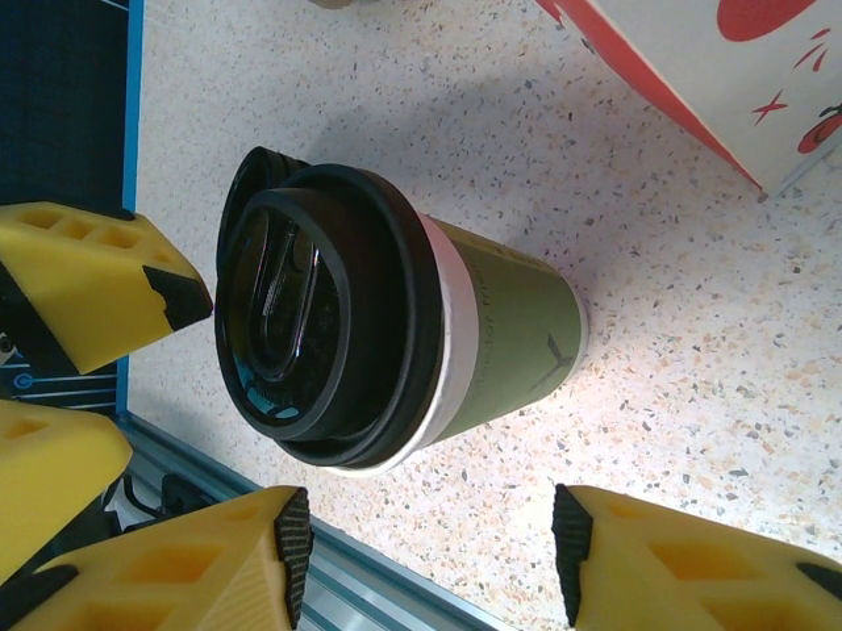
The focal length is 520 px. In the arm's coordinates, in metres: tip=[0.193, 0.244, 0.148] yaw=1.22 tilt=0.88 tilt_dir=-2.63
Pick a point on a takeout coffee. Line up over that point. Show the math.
Takeout coffee: pixel (395, 321)
Spot straight below the gripper: (678, 428)
Error right in the picture ≈ -0.029 m
Error up in the picture ≈ 0.037 m
Picture right, in the arm's axes = (cos(yaw), sin(yaw)) = (cos(1.22), sin(1.22)) = (0.344, 0.939)
Picture up, in the arm's axes = (-sin(yaw), cos(yaw)) = (-0.939, 0.344)
Move = error right × picture right + error up × picture up = -0.029 × (0.344, 0.939) + 0.037 × (-0.939, 0.344) = (-0.045, -0.015) m
New position = tip + move = (0.193, 0.244) + (-0.045, -0.015) = (0.148, 0.229) m
Distance to move = √((-0.045)² + (-0.015)²) = 0.047 m
Lined up before the move (within 0.02 m)? 0.047 ≥ 0.02, so no
